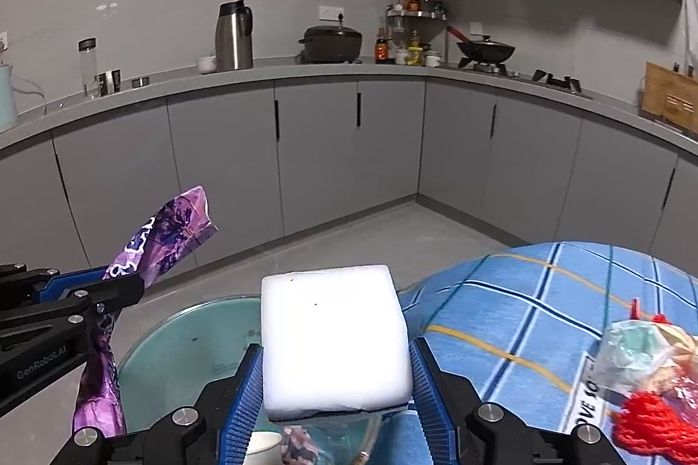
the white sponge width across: 5.1 cm
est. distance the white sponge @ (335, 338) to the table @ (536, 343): 21.0 cm
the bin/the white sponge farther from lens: the bin
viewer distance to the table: 24.4 cm
